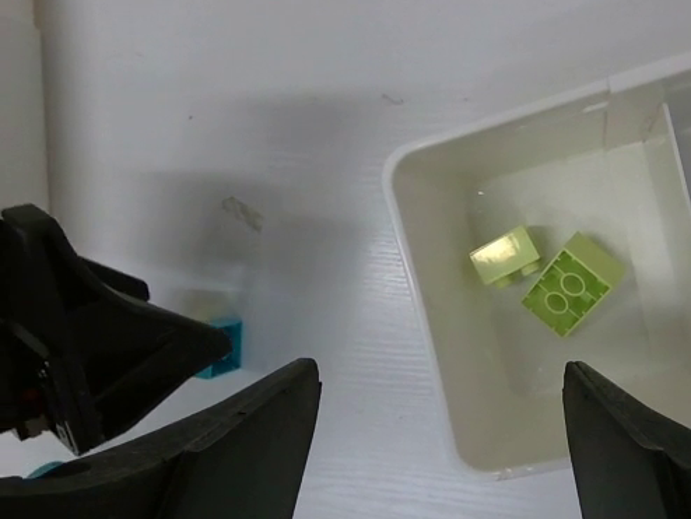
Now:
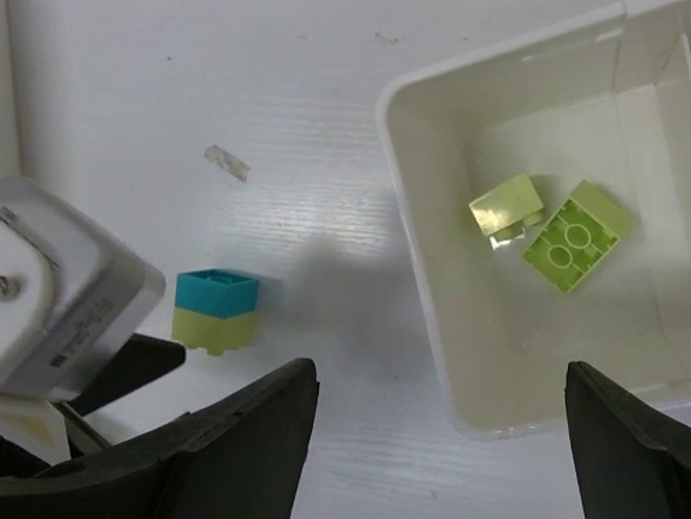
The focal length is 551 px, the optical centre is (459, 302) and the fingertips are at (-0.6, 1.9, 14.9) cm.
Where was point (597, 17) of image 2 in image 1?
[584, 93]
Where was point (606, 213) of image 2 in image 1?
[599, 263]
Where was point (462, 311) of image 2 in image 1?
[462, 357]
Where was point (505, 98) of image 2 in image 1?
[504, 157]
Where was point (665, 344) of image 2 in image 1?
[657, 387]
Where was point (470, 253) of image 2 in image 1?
[471, 300]
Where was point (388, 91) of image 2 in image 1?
[393, 158]
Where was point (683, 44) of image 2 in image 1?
[664, 112]
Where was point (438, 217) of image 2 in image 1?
[440, 267]
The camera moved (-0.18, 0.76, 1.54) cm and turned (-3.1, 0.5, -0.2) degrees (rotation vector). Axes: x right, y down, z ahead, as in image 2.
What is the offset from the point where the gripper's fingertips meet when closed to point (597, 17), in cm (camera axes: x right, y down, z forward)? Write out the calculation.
Same point in image 1: (584, 93)
Lens distortion: small
Without the rotation = (584, 93) rotated by (3.1, -0.5, 0.2) degrees = (582, 59)
Disparity in y = 59 - 17 = 42 px
Pixels from centre = 59 - 302 = -243 px
Depth = (focal length * move down - pixels from centre * move ahead) / disparity = (551 * 0.76 - (-243) * 1.54) / 42 = (418.76 - (-374.22)) / 42 = 792.98 / 42 = 18.9 cm
Right of the camera = (x - centre x) * depth / focal length = (597 - 459) * 18.9 / 551 = 4.7 cm
Down from the camera = (y - centre y) * depth / focal length = (17 - 302) * 18.9 / 551 = -9.8 cm
Offset = (right, down, depth) - fingertips = (4.7, -9.8, 18.9) - (-0.6, 1.9, 14.9) = (5.3, -11.7, 4.0) cm
Is that point where the fingertips would close? no
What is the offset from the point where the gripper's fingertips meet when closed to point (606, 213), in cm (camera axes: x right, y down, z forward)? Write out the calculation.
Same point in image 1: (599, 263)
Lens distortion: small
Without the rotation = (599, 263) rotated by (3.1, -0.5, 0.2) degrees = (595, 233)
Disparity in y = 233 - 213 = 20 px
Pixels from centre = 233 - 302 = -69 px
Depth = (focal length * move down - pixels from centre * move ahead) / disparity = (551 * 0.76 - (-69) * 1.54) / 20 = (418.76 - (-106.26)) / 20 = 525.02 / 20 = 26.3 cm
Right of the camera = (x - centre x) * depth / focal length = (606 - 459) * 26.3 / 551 = 7.0 cm
Down from the camera = (y - centre y) * depth / focal length = (213 - 302) * 26.3 / 551 = -4.2 cm
Offset = (right, down, depth) - fingertips = (7.0, -4.2, 26.3) - (-0.6, 1.9, 14.9) = (7.6, -6.1, 11.4) cm
Is that point where the fingertips would close? no
